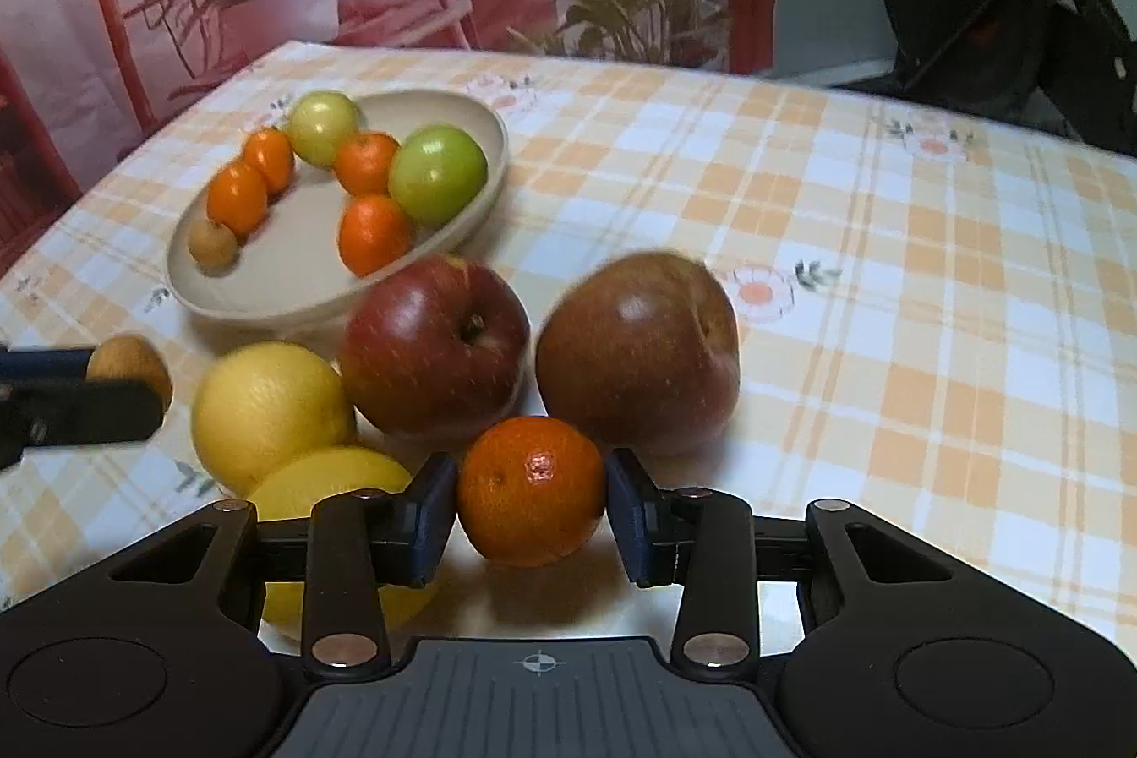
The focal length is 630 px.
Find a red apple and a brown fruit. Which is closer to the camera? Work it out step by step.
Red apple: pixel (435, 342), depth ≈ 19.1 cm
Brown fruit: pixel (637, 351), depth ≈ 16.9 cm
Depths: 16.9 < 19.1
Answer: brown fruit
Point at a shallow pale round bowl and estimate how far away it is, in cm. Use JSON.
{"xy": [290, 278], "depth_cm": 30.3}
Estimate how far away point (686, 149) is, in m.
0.325
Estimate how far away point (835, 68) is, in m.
1.322
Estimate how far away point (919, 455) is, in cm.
17.8
